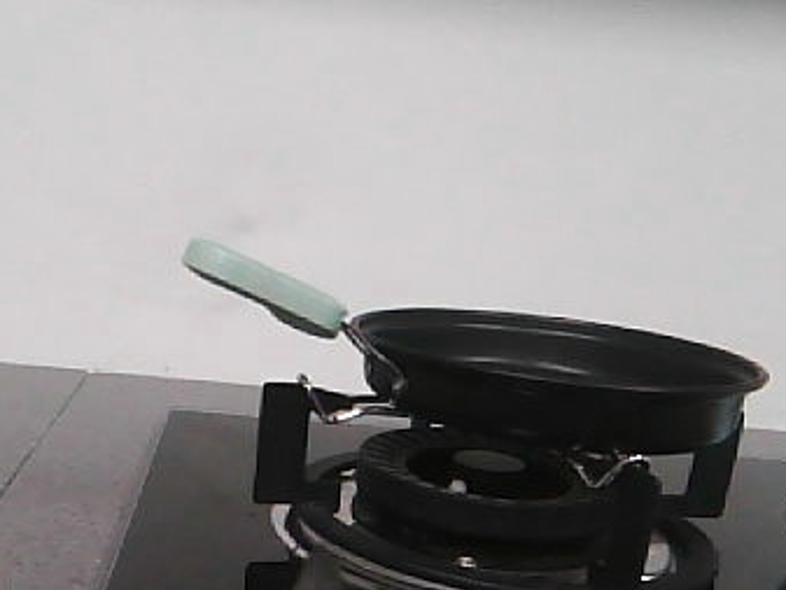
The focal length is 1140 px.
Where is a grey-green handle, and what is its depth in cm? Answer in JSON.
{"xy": [292, 299], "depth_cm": 40.4}
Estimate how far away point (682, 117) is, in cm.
70.3
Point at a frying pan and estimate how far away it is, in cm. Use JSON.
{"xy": [537, 402], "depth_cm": 39.2}
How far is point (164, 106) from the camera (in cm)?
69.8
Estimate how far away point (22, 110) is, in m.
0.697
